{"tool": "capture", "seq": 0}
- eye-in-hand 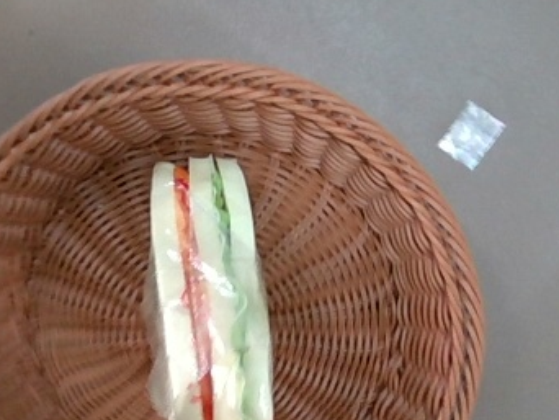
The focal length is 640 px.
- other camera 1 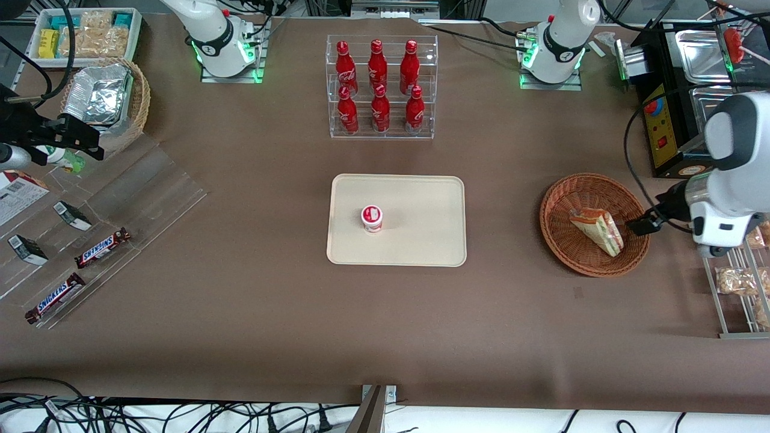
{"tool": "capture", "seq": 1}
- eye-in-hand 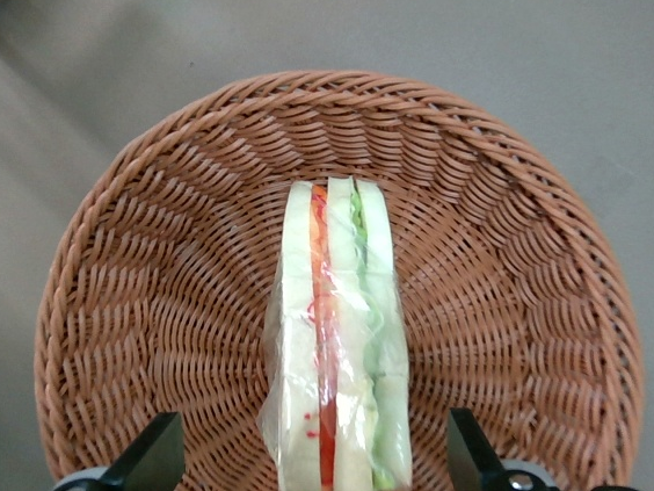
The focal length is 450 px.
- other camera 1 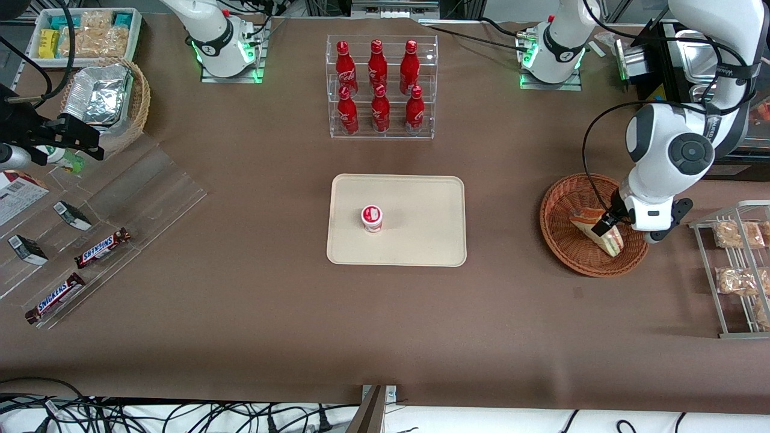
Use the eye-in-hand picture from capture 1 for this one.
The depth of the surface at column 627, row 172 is 0.24 m.
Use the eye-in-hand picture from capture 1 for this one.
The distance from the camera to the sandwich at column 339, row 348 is 0.16 m.
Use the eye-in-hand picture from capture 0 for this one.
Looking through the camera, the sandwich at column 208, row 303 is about 0.27 m away.
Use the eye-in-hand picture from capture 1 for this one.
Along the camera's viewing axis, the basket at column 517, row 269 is 0.23 m out.
